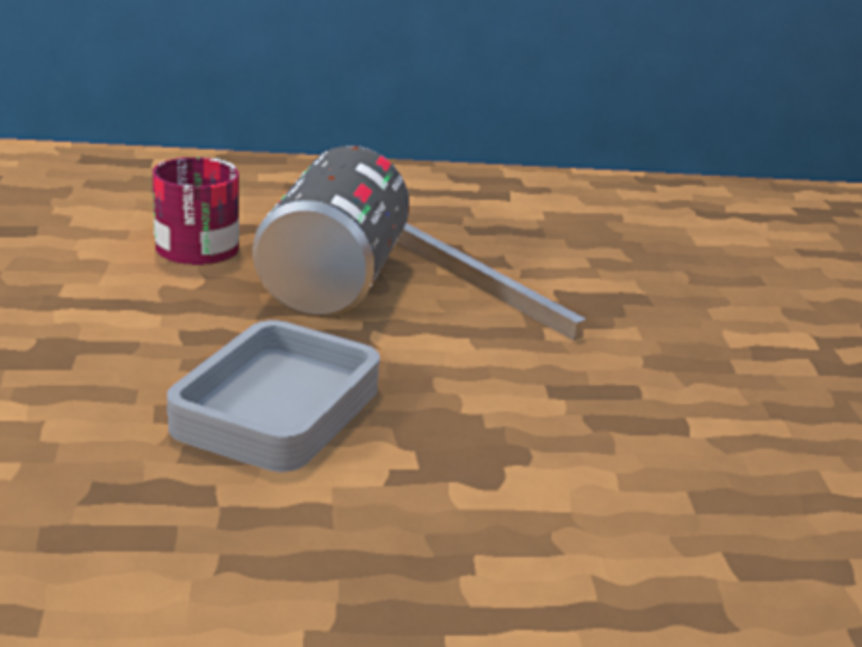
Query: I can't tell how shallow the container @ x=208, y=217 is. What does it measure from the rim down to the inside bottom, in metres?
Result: 0.050 meters
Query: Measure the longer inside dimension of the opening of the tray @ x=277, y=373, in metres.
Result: 0.093 meters
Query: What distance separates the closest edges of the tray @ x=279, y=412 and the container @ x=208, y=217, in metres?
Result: 0.122 meters
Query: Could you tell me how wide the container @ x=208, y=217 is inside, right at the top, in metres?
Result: 0.051 meters
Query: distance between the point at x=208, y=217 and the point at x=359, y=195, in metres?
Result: 0.108 meters
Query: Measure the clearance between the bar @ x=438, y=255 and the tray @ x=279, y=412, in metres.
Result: 0.134 meters
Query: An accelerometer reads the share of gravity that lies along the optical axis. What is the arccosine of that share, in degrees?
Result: 63°
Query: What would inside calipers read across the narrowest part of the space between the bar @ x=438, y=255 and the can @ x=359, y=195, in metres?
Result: 0.017 meters
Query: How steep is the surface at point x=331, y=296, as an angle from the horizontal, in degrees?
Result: 90°
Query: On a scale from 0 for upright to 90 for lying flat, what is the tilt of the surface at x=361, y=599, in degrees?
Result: 90°
